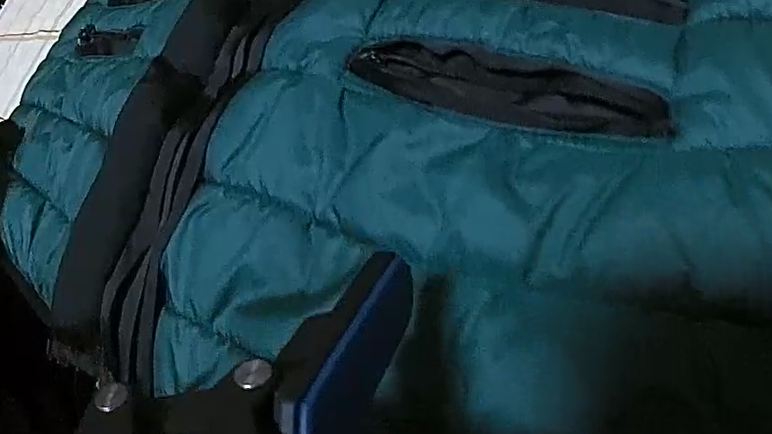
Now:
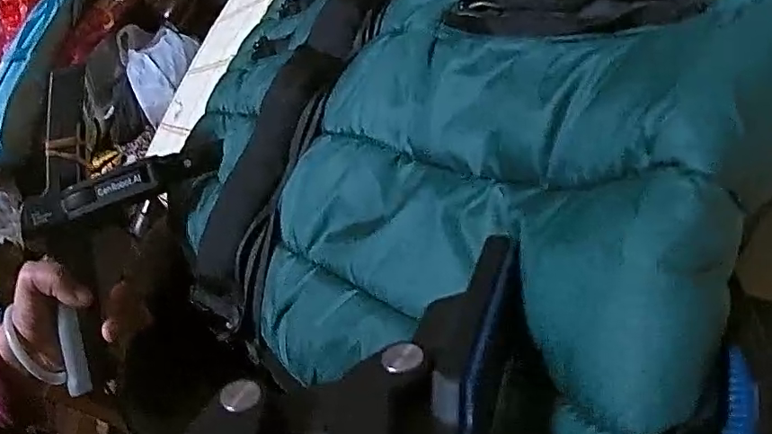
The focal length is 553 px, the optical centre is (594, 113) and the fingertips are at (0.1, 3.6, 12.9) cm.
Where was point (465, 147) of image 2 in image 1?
[413, 234]
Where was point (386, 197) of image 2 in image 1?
[304, 269]
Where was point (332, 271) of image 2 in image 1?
[247, 349]
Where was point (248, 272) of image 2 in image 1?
[126, 333]
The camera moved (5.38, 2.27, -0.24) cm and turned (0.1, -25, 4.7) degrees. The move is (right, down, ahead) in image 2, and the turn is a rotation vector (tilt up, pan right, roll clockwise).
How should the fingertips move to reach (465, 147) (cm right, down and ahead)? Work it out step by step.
In image 1: (413, 234)
Lens distortion: small
Without the rotation = (413, 234) rotated by (-0.1, 25, -4.7) degrees = (671, 234)
Disparity in x = 671 - 465 = 206 px
Pixels from centre = 671 - 594 = 77 px
Depth = (focal length * move right - pixels from centre * move ahead) / disparity = (553 * 5.38 - 77 * (-0.24)) / 206 = (2975.14 - (-18.48)) / 206 = 2993.62 / 206 = 14.5 cm
Right of the camera = (x - centre x) * depth / focal length = (465 - 594) * 14.5 / 553 = -3.4 cm
Down from the camera = (y - centre y) * depth / focal length = (147 - 113) * 14.5 / 553 = 0.9 cm
Offset = (right, down, depth) - fingertips = (-3.4, 0.9, 14.5) - (0.1, 3.6, 12.9) = (-3.5, -2.7, 1.6) cm
Between the fingers? no
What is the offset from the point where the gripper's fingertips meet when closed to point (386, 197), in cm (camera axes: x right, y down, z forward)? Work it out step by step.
In image 1: (304, 269)
Lens distortion: significant, but it mostly cancels in the depth
Without the rotation = (304, 269) rotated by (-0.1, 25, -4.7) degrees = (580, 264)
Disparity in x = 580 - 386 = 194 px
Pixels from centre = 580 - 594 = -14 px
Depth = (focal length * move right - pixels from centre * move ahead) / disparity = (553 * 5.38 - (-14) * (-0.24)) / 194 = (2975.14 - 3.36) / 194 = 2971.78 / 194 = 15.3 cm
Right of the camera ~ -6.2 cm
Down from the camera ~ 2.5 cm
Offset = (right, down, depth) - fingertips = (-6.2, 2.5, 15.3) - (0.1, 3.6, 12.9) = (-6.3, -1.1, 2.4) cm
Between the fingers? no
